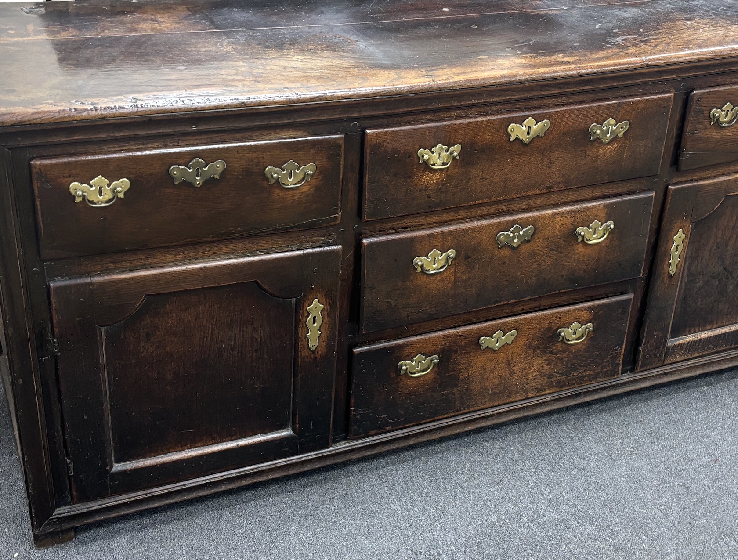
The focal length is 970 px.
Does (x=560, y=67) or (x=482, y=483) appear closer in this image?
(x=560, y=67)

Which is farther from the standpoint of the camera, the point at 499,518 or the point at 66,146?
the point at 499,518

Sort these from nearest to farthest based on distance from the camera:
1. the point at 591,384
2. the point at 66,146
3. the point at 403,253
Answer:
1. the point at 66,146
2. the point at 403,253
3. the point at 591,384

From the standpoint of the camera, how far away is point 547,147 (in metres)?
1.75

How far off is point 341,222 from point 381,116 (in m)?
0.20

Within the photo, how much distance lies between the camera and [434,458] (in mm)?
2040

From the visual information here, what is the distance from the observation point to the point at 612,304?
2020mm

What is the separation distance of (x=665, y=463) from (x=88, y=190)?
51.4 inches

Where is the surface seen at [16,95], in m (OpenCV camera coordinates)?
(-0.51, -0.27, 1.43)

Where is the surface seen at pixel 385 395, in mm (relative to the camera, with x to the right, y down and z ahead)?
(32, 227, 1915)

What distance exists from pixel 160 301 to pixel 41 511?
0.45 meters

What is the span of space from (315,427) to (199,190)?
57 cm

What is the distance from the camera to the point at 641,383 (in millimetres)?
2183

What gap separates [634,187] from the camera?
1.89 metres

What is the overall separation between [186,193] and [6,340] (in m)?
0.37

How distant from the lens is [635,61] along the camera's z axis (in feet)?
5.62

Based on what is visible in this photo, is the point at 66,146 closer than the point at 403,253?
Yes

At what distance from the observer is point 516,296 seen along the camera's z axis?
190cm

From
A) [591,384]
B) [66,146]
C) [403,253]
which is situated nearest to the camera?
[66,146]

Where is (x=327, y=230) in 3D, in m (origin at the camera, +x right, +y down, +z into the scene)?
(-0.07, -0.09, 1.68)

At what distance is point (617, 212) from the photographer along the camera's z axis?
1891mm

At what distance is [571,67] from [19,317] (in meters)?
1.00

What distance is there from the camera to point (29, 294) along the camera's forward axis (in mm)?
1544
